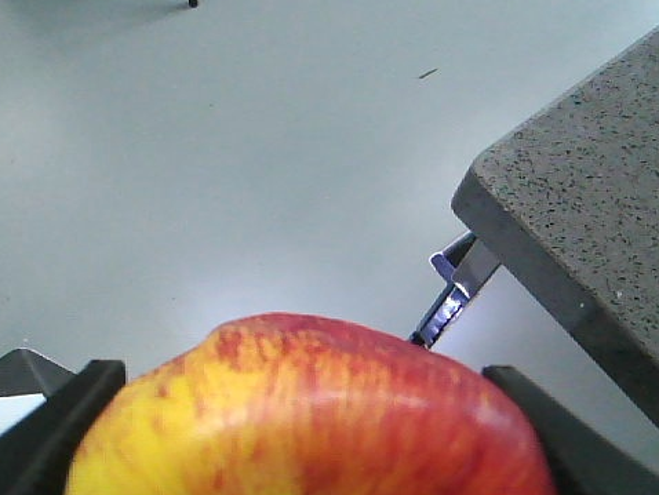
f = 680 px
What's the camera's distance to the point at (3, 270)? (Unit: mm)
Its depth is about 1187 mm.
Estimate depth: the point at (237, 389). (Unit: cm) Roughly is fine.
I'd say 8 cm.
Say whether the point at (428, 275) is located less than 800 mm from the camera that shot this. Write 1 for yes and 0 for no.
0
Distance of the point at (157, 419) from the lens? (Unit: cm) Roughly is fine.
Depth: 8 cm.
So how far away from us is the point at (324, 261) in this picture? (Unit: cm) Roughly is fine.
Depth: 125 cm.
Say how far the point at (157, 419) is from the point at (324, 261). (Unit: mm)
~1165 mm
